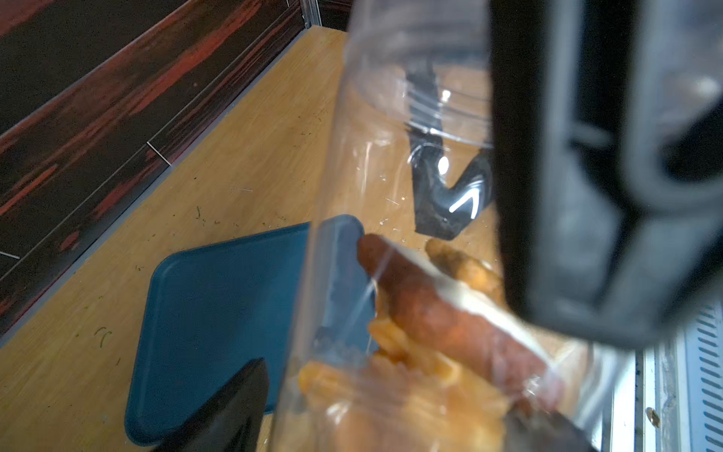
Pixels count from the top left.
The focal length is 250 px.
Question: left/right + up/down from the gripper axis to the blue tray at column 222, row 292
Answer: Left 20.9cm and down 14.9cm.

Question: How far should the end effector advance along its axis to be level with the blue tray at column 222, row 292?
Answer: 21.8cm.

